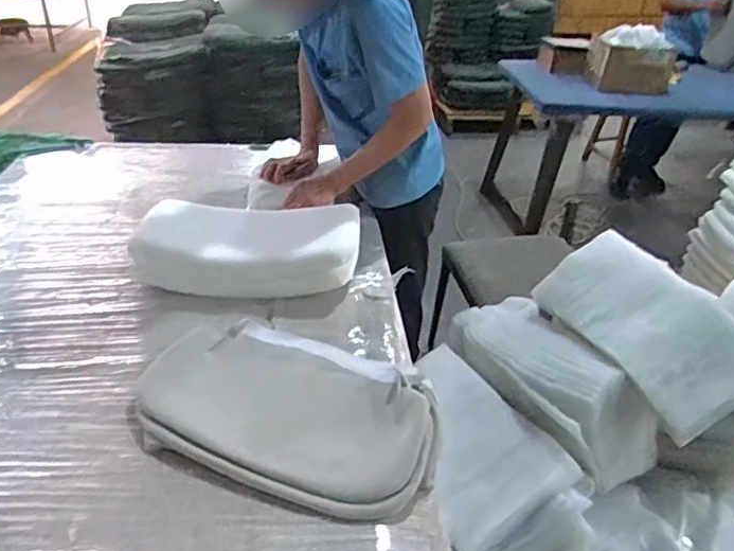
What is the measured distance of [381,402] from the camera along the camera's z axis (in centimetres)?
98.2

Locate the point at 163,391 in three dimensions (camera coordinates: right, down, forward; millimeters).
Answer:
(-321, 182, 989)

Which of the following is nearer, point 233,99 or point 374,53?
point 374,53

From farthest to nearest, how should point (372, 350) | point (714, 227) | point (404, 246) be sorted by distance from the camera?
point (714, 227)
point (404, 246)
point (372, 350)

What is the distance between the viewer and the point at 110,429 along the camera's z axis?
94.1 cm

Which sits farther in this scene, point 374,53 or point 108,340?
point 374,53

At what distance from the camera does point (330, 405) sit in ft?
3.136

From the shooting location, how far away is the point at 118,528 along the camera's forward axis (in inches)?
31.79

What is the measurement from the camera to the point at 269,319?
3.863ft

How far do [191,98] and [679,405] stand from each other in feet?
6.759

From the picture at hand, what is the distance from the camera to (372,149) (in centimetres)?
142.8

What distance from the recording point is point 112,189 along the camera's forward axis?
1.615 meters

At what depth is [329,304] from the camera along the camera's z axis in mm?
1235

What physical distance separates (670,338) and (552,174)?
154.7cm

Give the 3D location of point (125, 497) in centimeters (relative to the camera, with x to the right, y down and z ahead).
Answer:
(-32.3, 29.6, 84.5)

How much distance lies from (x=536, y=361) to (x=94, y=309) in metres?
0.943

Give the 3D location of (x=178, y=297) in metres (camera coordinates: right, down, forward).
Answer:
(-0.367, 0.042, 1.212)

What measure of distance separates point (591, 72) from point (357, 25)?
1.674 metres

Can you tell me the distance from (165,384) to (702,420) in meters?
1.017

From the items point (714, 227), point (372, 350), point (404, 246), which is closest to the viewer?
point (372, 350)

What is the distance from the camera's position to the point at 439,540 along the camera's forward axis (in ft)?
2.766

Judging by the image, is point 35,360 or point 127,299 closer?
point 35,360

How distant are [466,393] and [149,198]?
0.922 meters
